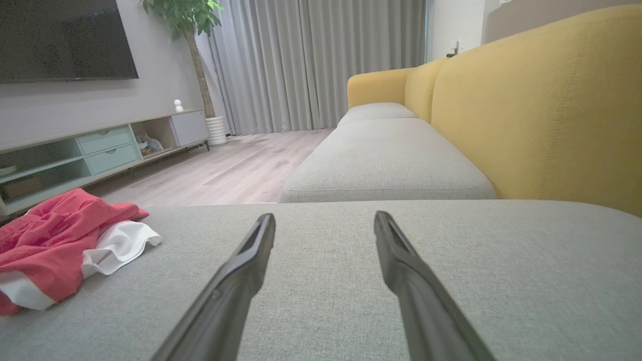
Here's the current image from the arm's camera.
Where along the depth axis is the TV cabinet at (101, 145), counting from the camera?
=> Close to 180.7 cm.
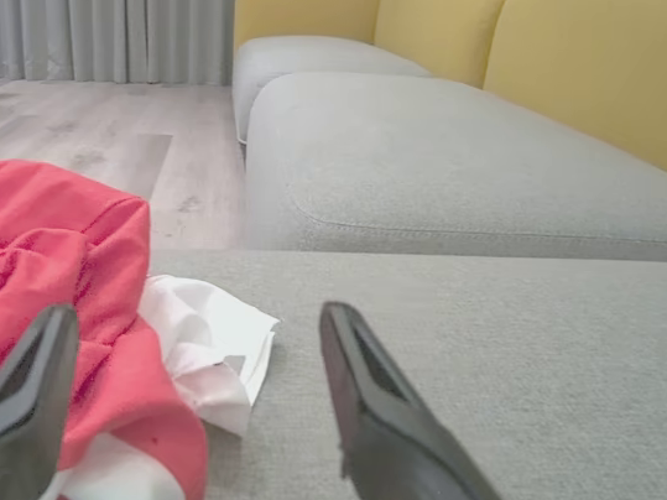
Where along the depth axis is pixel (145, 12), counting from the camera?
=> Close to 339.3 cm.
